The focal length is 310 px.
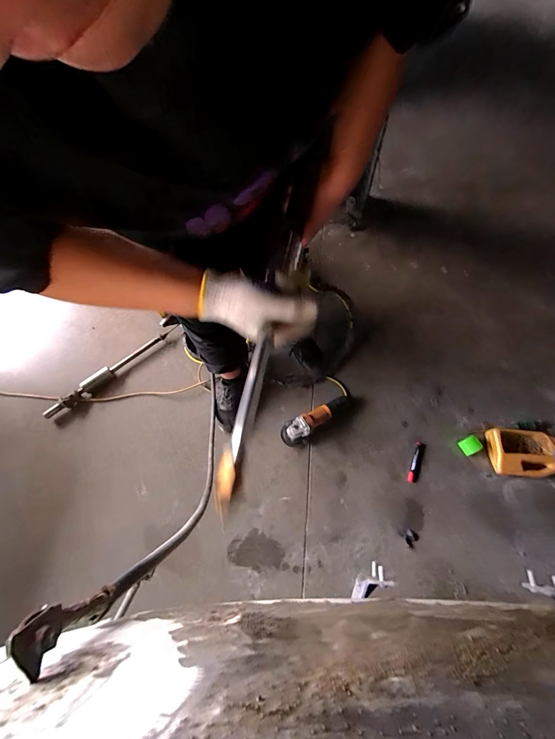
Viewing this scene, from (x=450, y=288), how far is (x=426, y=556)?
1.152 meters

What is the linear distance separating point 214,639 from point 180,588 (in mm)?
901

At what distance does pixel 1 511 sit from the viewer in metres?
1.121

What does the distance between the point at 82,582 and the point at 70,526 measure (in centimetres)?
19.5

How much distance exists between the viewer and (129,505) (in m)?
1.135

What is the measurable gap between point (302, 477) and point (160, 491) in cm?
52.4

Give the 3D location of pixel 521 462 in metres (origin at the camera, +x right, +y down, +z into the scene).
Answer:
(0.850, 0.322, 1.081)

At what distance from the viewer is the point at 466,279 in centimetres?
147.4

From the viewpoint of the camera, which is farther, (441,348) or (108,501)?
(441,348)

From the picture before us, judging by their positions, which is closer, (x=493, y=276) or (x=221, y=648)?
(x=221, y=648)

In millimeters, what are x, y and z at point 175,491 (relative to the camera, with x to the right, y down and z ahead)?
(-368, 442, 1127)

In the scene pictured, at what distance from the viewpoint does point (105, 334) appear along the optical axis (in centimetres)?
140.9

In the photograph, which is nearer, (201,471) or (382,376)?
(201,471)

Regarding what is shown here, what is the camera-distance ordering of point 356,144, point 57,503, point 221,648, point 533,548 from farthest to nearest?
point 57,503 → point 533,548 → point 356,144 → point 221,648

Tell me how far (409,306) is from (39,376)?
171.7 centimetres

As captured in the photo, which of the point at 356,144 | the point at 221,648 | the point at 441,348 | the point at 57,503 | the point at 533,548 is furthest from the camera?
the point at 441,348

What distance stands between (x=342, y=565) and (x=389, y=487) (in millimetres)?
302

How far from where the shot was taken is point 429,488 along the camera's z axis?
1105 millimetres

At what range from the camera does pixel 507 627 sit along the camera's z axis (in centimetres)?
25.3

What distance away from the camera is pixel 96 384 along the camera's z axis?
51.55 inches

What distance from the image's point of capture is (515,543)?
1.013 meters

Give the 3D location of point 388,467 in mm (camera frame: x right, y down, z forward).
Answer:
(405, 357, 1134)

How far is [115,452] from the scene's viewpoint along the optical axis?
4.030ft
